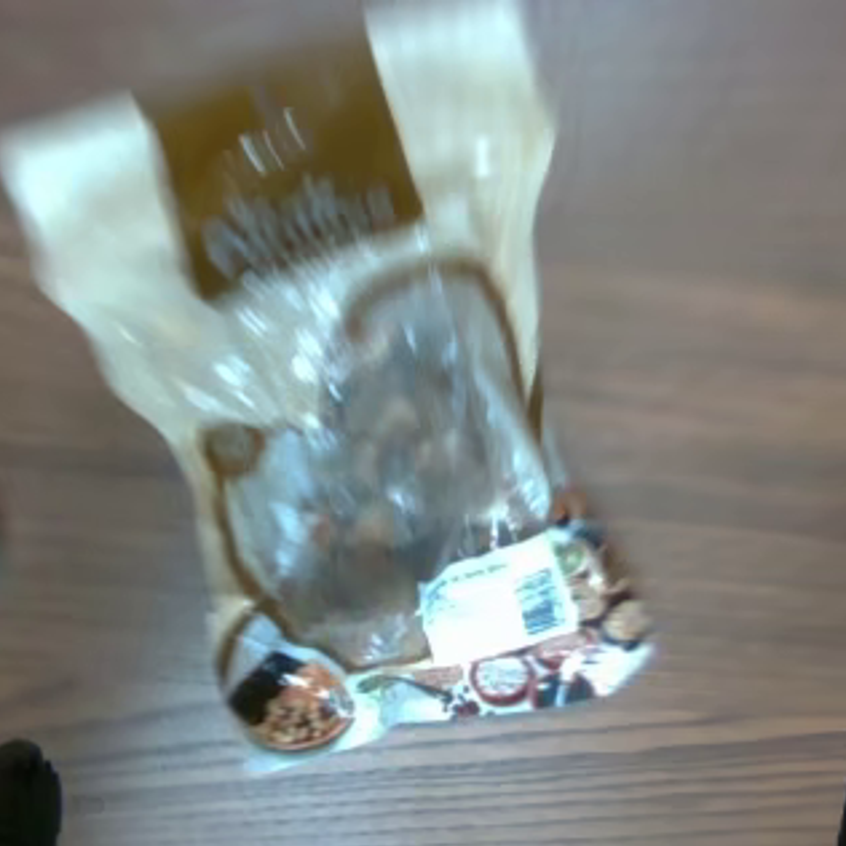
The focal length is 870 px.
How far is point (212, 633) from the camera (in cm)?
31.9
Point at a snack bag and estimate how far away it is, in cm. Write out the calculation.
Position in the image: (282, 223)
Endpoints: (255, 77), (469, 716)
Apparent size = √((469 - 255)² + (716 - 77)²) = 674 px
True size ≈ 21.3 cm
Distance = focal length · true size / apparent size = 870 · 21.3 / 674 = 27.5 cm
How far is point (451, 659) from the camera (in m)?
0.287
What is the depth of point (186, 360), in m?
0.283
